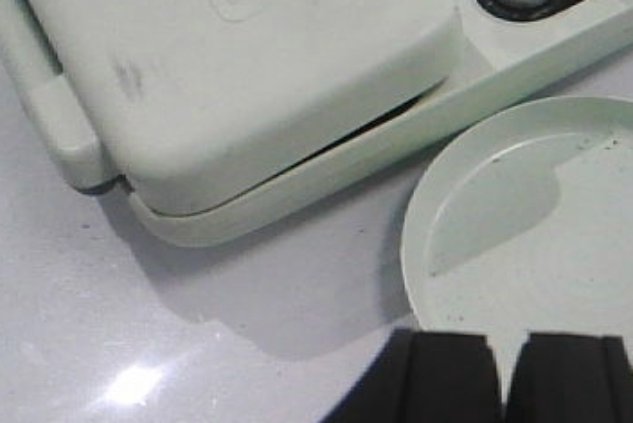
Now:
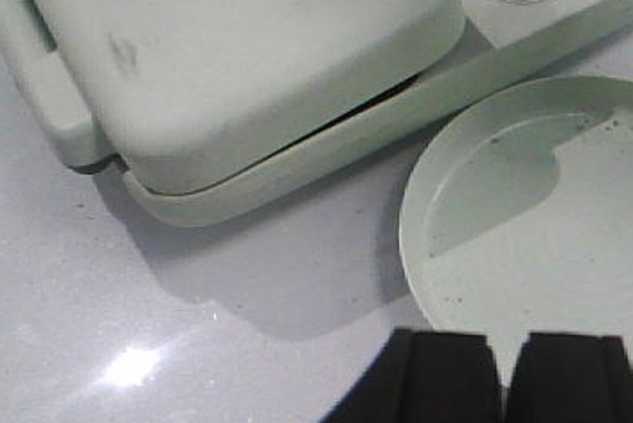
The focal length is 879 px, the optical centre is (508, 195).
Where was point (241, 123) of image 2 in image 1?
[245, 145]
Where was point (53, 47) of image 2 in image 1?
[59, 71]
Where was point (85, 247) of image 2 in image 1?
[90, 267]
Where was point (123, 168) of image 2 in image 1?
[128, 189]
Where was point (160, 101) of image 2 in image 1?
[165, 124]
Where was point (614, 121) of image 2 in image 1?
[613, 141]
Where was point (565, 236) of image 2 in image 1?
[565, 255]
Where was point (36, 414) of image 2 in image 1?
out of view
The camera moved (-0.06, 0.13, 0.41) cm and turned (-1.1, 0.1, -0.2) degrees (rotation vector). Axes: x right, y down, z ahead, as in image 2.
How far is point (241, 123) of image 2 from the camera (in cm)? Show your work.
Match in image 1: (245, 145)
Lens distortion: small
Without the rotation = (245, 145) rotated by (1.1, -0.1, 0.2) degrees = (243, 127)
Shift in y = 127 - 123 = 4 px, too small to triangulate
Estimated depth ≈ 36.1 cm
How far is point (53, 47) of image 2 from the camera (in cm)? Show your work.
Match in image 1: (59, 71)
Lens distortion: small
Without the rotation = (59, 71) rotated by (1.1, -0.1, 0.2) degrees = (56, 52)
Shift in y = 52 - 47 = 5 px, too small to triangulate
Estimated depth ≈ 39.7 cm
